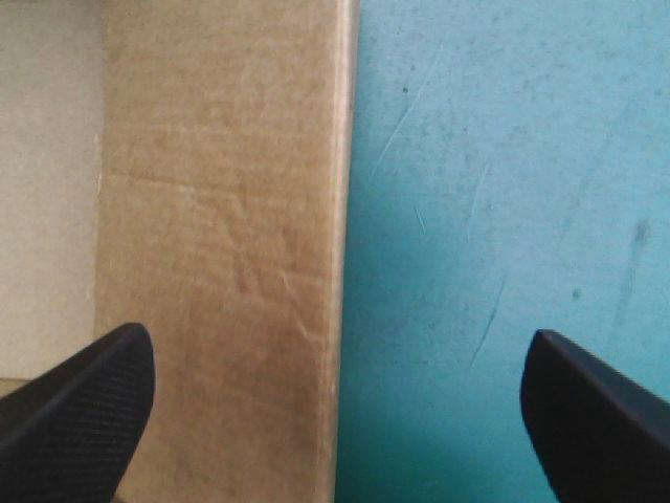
Q1. What is the lateral distance, with direction, from the gripper tips to the point at <482, 210>, in metres?
A1. Right: 0.063 meters

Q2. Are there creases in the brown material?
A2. Yes, the brown material has visible creases.

Q3. how far ahead along the gripper direction is the point at <482, 210>
In metres, please.
A3. Approximately 0.112 meters

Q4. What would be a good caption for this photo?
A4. A gripper's two dark fingertips frame a brown cardboard-like edge beside a scuffed teal surface.

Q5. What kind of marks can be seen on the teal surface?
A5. Thin scratches and dark scuffs

